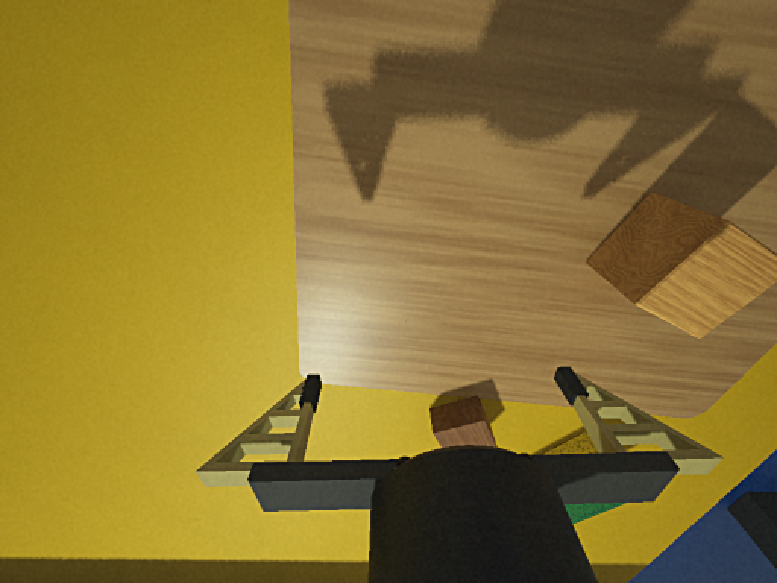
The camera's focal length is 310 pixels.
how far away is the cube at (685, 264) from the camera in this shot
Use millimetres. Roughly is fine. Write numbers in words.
One hundred thirty-three millimetres.
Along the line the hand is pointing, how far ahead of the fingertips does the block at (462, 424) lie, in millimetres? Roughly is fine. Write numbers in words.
Forty-five millimetres.
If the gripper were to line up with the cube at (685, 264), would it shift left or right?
Right.
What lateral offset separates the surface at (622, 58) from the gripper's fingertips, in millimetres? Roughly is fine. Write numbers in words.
Seventy-eight millimetres right.
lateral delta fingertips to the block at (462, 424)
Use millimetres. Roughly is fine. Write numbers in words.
Thirty-two millimetres right.
